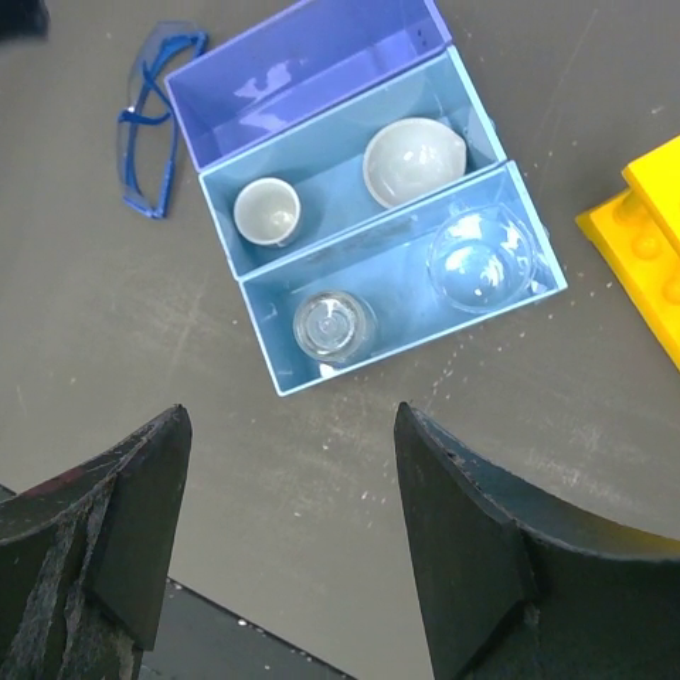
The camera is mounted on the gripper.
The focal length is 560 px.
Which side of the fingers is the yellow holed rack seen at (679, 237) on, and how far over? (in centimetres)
right: 18.1
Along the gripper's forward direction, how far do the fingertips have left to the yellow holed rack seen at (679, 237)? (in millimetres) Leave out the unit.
125
